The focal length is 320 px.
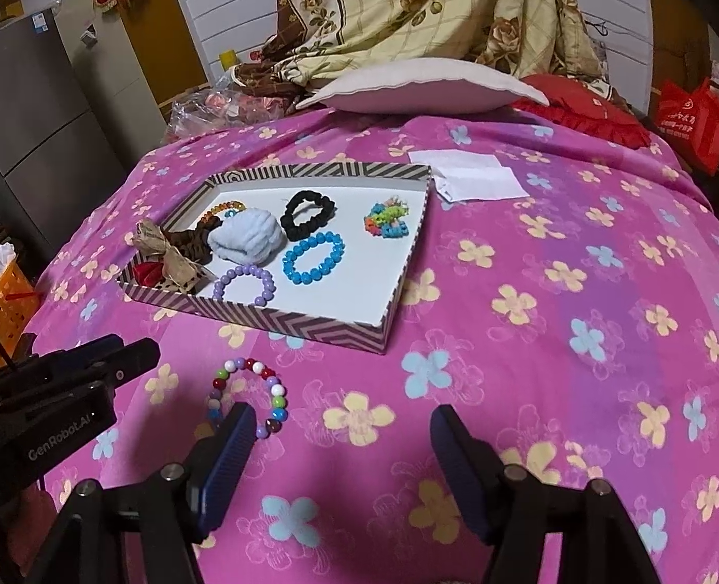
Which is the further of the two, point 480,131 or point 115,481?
point 480,131

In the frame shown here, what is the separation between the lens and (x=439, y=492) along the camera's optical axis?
15.8 cm

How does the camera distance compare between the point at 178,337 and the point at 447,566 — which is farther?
the point at 178,337

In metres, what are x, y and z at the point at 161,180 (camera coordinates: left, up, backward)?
(0.449, 0.274, -0.602)

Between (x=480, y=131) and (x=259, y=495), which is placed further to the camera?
(x=480, y=131)

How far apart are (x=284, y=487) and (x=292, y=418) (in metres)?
0.050

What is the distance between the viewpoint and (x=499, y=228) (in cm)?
30.6

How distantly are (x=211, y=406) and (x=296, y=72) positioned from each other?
944 millimetres

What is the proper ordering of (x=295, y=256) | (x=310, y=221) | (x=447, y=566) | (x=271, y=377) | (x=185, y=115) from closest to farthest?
(x=447, y=566)
(x=271, y=377)
(x=295, y=256)
(x=310, y=221)
(x=185, y=115)

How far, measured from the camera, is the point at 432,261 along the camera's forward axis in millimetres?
281

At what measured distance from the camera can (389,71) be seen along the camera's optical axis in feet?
1.507

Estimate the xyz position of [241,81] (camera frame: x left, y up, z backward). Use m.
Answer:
(0.355, 0.684, -0.796)

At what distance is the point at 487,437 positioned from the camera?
0.175m

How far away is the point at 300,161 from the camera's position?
1.559 ft

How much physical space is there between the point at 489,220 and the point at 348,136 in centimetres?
32.7

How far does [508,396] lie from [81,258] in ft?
2.453

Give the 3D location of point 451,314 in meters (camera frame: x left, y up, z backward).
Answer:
(-0.073, -0.017, -0.242)

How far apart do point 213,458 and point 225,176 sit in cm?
45.1

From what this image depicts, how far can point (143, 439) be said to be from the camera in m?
0.203

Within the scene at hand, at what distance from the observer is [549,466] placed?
152mm

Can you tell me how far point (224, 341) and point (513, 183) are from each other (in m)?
0.377

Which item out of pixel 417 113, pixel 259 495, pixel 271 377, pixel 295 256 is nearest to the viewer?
pixel 259 495

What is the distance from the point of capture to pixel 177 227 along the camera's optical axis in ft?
1.269
